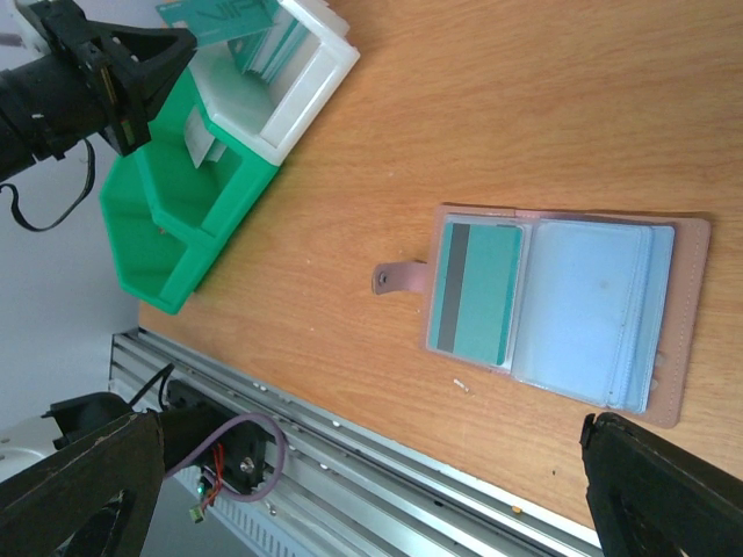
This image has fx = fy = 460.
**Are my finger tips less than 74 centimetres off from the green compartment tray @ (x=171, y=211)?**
yes

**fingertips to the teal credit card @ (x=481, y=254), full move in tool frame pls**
6.9 centimetres right, 4.3 centimetres down and 19.6 centimetres forward

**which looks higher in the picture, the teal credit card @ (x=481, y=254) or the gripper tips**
the teal credit card @ (x=481, y=254)

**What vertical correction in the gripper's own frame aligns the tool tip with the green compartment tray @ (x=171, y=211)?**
6.6 centimetres down

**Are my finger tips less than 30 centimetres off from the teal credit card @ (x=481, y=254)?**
yes

